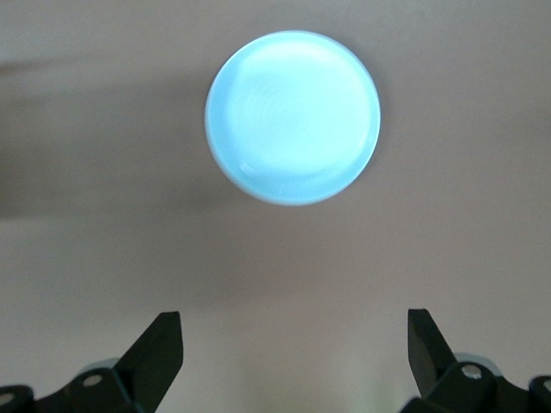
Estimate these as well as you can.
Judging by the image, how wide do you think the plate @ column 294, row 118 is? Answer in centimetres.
18.9
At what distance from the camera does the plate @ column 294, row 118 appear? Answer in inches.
16.7
